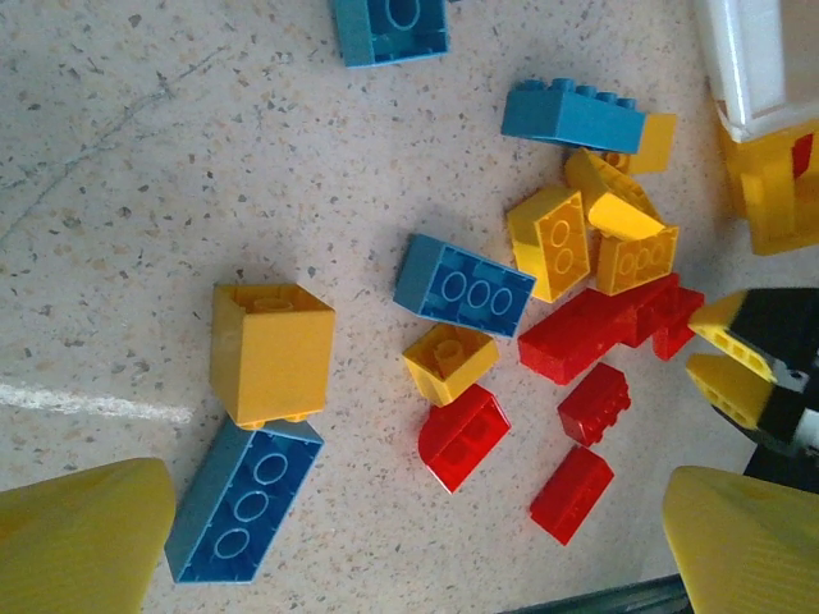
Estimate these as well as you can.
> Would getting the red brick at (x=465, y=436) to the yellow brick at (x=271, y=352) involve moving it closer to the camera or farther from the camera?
closer
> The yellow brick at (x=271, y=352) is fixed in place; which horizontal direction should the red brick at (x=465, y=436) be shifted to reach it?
left
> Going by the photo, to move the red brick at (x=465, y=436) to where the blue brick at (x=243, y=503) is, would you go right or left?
left
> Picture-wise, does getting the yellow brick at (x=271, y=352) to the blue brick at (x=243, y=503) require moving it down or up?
down
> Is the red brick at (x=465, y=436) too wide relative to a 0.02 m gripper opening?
Yes.
